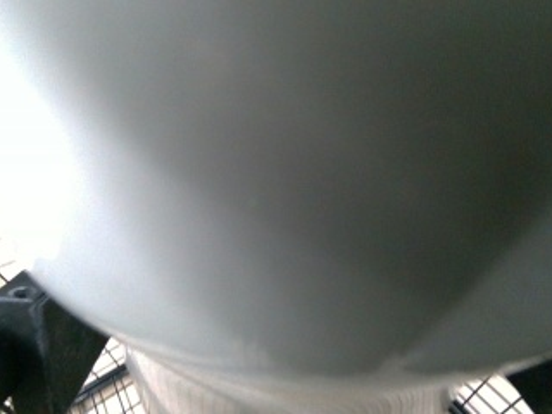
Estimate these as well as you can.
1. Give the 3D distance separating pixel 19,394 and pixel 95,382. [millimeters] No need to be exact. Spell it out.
One hundred eighty-seven millimetres
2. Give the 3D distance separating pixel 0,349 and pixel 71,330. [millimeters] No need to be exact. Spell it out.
Twelve millimetres
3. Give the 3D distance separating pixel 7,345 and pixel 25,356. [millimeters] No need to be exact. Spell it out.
Three millimetres
